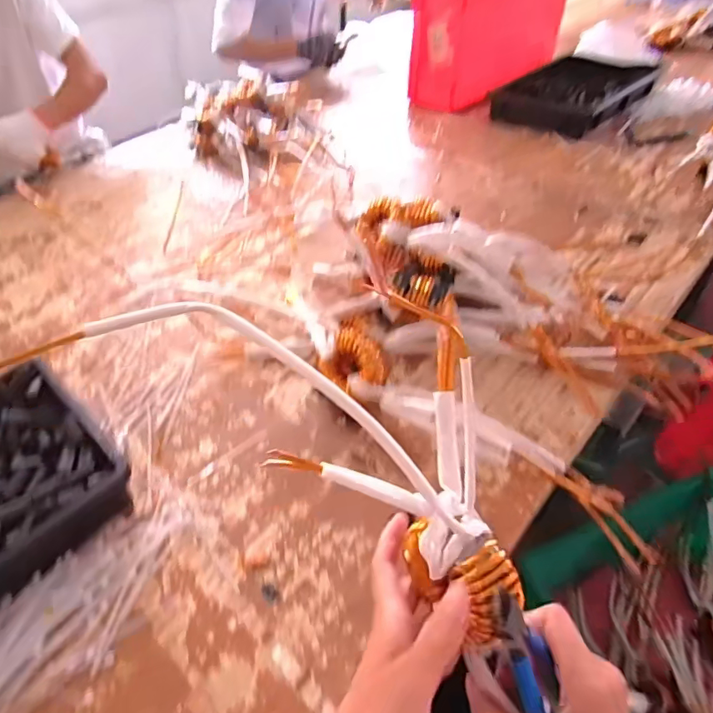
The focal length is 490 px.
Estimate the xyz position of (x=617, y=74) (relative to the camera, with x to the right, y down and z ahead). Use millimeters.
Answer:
(610, -670, 1182)

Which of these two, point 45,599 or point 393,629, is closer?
point 393,629

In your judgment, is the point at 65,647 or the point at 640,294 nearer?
the point at 65,647

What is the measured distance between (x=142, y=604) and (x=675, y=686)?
78.5 cm

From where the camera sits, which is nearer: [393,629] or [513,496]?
[393,629]

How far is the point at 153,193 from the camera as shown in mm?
971

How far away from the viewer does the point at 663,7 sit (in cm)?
149.6

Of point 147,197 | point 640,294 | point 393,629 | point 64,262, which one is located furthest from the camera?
point 147,197

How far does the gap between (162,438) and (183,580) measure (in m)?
0.165

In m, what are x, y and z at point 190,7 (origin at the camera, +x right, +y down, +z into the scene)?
(-0.831, -1.737, 2.267)

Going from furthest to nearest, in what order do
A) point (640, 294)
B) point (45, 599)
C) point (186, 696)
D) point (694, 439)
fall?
point (694, 439) → point (640, 294) → point (45, 599) → point (186, 696)

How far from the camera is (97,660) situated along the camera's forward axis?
387 mm

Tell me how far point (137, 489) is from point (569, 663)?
40.0cm

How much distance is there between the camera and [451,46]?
1.042 m

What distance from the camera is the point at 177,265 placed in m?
0.768

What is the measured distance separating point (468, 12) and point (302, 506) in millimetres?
1043

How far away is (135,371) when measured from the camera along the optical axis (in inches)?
24.27

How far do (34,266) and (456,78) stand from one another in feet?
3.143

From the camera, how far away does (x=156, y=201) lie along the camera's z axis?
0.953 metres

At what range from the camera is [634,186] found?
0.873 meters

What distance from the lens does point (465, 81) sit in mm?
1114

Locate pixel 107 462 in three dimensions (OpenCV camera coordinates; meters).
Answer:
(-0.244, 0.102, 0.459)

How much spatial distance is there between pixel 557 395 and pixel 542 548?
1.623 feet
